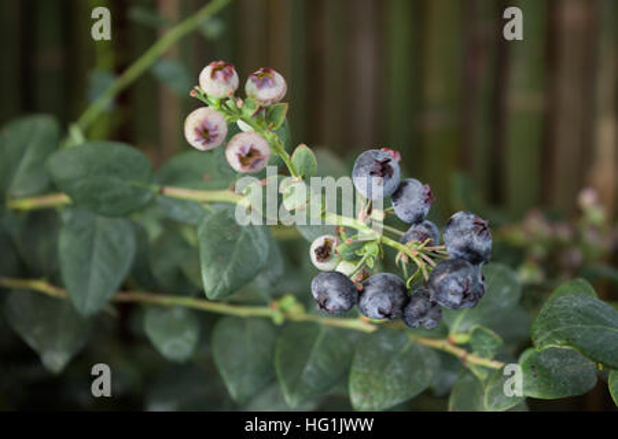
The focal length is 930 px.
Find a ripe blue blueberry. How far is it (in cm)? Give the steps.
Location: (455, 284)
Opposite edges: (430, 275), (481, 294)
Size in the image = √((481 - 430)² + (294 - 275)²) = 54 px
Physical size ≈ 1.3 cm
Depth = focal length × physical size / size in the image = 930 × 1.3 / 54 = 22.4 cm
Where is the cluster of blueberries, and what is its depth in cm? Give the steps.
Location: (392, 287)
Opposite edges: (316, 240), (481, 265)
Size in the image = √((481 - 316)² + (265 - 240)²) = 167 px
Physical size ≈ 4.1 cm
Depth = focal length × physical size / size in the image = 930 × 4.1 / 167 = 22.8 cm
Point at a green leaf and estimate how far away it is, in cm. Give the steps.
Location: (103, 177)
Opposite edges: (47, 163), (154, 190)
Size in the image = √((154 - 47)² + (190 - 163)²) = 110 px
Physical size ≈ 3.5 cm
Depth = focal length × physical size / size in the image = 930 × 3.5 / 110 = 29.6 cm
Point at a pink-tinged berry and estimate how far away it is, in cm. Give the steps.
Location: (205, 129)
Opposite edges: (184, 125), (227, 133)
Size in the image = √((227 - 184)² + (133 - 125)²) = 44 px
Physical size ≈ 1.1 cm
Depth = focal length × physical size / size in the image = 930 × 1.1 / 44 = 23.3 cm
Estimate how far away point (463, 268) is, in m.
0.22
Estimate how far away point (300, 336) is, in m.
0.30
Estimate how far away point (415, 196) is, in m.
0.23
